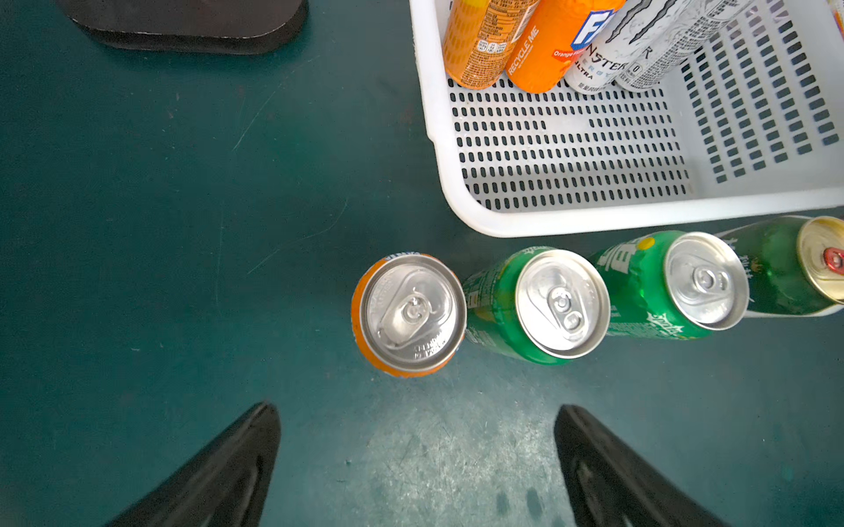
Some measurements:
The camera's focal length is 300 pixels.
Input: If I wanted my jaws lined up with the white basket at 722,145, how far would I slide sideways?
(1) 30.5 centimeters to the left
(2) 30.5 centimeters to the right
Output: (2) 30.5 centimeters to the right
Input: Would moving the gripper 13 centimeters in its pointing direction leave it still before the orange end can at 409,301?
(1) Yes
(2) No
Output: (2) No
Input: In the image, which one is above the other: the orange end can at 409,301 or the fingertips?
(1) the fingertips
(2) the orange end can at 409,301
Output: (2) the orange end can at 409,301
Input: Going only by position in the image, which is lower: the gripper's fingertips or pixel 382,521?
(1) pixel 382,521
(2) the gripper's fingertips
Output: (1) pixel 382,521
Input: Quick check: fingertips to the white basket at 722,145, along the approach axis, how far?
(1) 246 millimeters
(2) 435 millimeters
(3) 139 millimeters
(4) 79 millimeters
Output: (1) 246 millimeters
